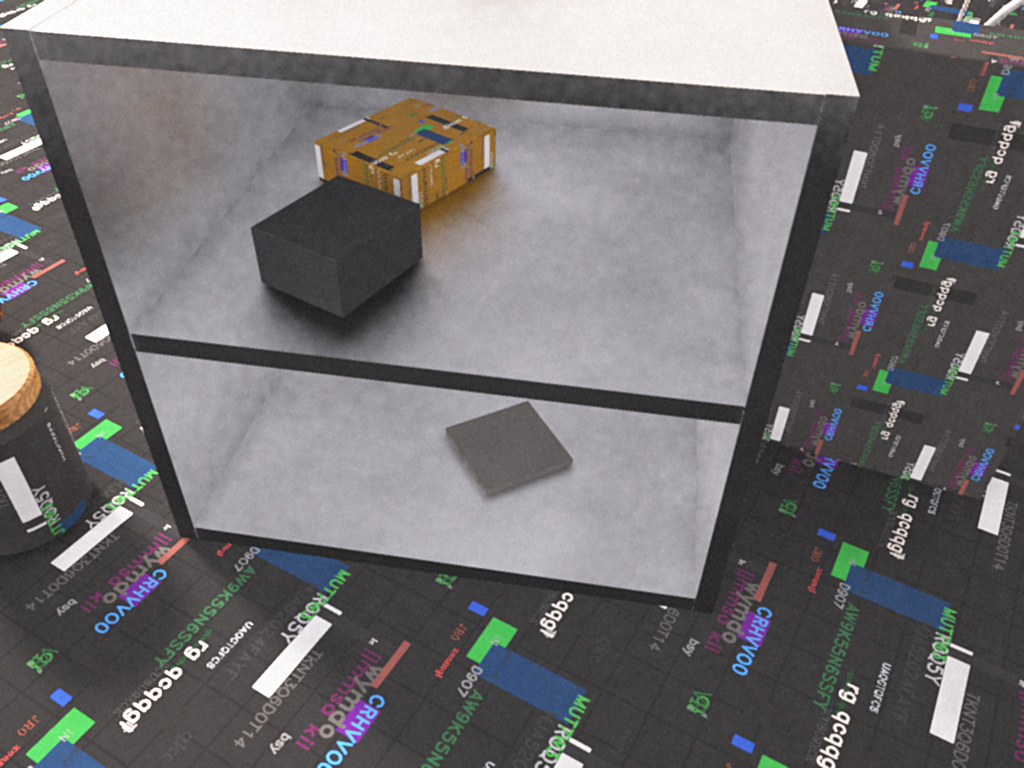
### Do you know how wide the tile near 508,447 is?
6.3 cm

### Give your best guess for how wide the box near 338,244 is.
8.6 cm

### Need the closer of the tile near 508,447 and the box near 338,244 to the camera.
the box

### Measure the straight-line distance from the box near 338,244 to the tile near 508,447.
20.1 cm

